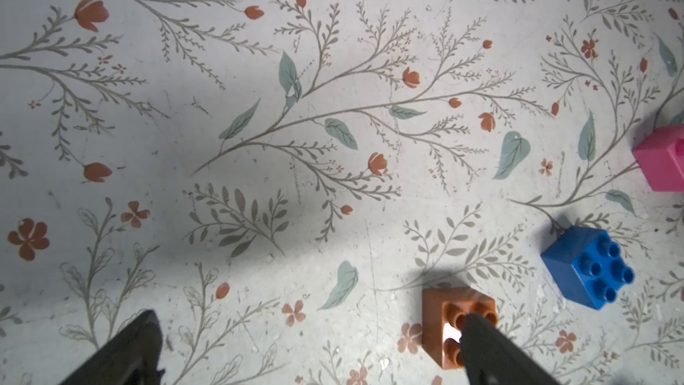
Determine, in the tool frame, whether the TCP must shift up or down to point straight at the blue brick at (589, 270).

down

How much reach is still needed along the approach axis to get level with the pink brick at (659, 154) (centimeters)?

10.8 centimeters

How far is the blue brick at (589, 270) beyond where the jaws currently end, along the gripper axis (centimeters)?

5.6 centimeters

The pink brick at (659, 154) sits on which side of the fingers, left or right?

right

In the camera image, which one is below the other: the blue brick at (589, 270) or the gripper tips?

the gripper tips

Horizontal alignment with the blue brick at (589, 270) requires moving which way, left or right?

right

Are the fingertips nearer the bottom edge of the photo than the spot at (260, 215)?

yes

